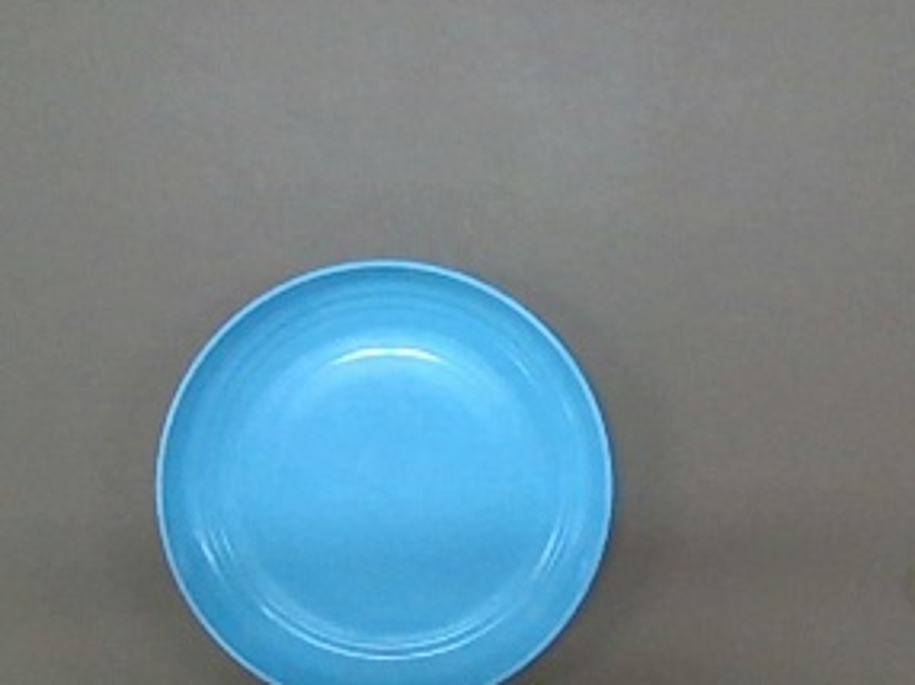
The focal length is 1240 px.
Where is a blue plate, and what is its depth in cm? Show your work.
Pixel: (388, 459)
Endpoints: (158, 488), (609, 488)
Span in pixels = 609 − 158 = 451 px
True span ≈ 19.6 cm
Depth = focal length × true span / span in pixels = 1240 × 19.6 / 451 = 53.9 cm
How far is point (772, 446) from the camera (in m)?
0.565
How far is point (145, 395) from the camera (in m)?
0.556
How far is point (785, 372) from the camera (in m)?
0.564
